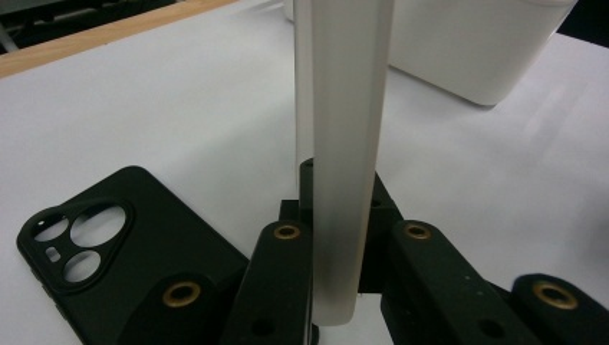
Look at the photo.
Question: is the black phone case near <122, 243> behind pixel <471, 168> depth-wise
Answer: No

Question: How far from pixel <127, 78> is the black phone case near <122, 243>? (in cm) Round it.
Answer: 19 centimetres

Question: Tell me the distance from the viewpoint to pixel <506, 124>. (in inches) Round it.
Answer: 10 inches

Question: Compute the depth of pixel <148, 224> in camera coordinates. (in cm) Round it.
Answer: 18 centimetres

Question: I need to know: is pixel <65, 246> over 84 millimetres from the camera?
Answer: Yes

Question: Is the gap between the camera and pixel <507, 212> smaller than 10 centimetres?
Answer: No

